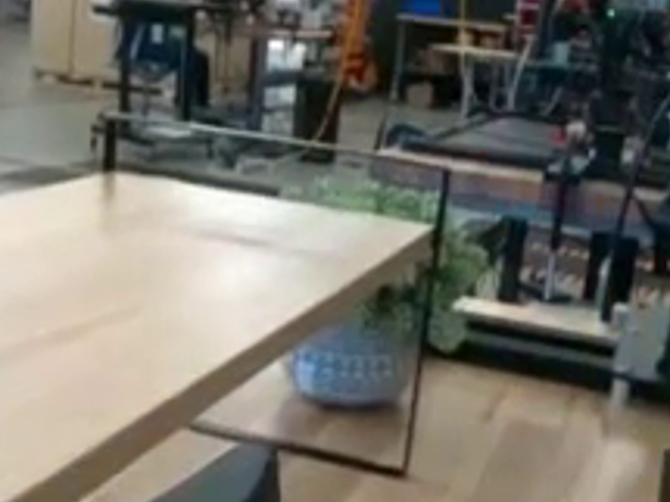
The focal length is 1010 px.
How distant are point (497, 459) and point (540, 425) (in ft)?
0.242

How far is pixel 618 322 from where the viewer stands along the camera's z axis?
0.856 m

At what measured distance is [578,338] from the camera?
80.2 centimetres

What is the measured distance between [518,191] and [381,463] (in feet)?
4.253

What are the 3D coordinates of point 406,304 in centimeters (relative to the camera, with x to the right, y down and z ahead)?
(4.5, 3.3, 62.5)

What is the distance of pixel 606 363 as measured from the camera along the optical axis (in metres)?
0.748

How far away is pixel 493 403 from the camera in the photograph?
27.39 inches

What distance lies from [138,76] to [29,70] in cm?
52.5

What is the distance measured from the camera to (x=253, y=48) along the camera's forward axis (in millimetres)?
4432

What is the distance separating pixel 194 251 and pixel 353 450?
0.691 feet

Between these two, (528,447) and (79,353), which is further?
(528,447)

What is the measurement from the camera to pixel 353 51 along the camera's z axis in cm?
436.9

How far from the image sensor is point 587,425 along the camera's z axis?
2.179 feet

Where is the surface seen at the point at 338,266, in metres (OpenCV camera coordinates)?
(0.002, 0.007, 0.434)

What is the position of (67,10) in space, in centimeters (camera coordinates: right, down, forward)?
(-119.7, -107.3, 470.7)

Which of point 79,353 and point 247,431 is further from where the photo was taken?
point 247,431

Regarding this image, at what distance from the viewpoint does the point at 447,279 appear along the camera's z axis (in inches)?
25.34

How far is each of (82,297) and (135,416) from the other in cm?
10.6

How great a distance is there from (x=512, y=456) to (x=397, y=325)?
108 mm

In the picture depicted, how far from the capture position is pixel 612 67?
1.944 m
